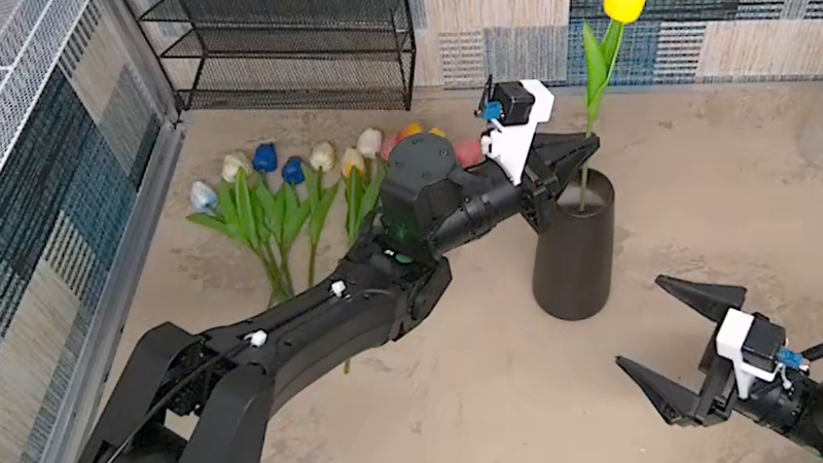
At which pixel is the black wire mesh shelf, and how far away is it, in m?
(251, 4), 1.139 m
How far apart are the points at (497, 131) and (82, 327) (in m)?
0.68
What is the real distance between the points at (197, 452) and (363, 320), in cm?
16.9
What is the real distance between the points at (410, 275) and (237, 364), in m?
0.19
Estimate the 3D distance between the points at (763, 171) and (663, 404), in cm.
54.1
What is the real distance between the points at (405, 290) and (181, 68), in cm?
76.6
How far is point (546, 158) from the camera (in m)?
0.73
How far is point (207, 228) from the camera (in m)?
1.06
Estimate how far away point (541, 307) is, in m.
0.98
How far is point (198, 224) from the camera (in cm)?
106.2
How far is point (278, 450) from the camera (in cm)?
87.6
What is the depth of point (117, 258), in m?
1.10
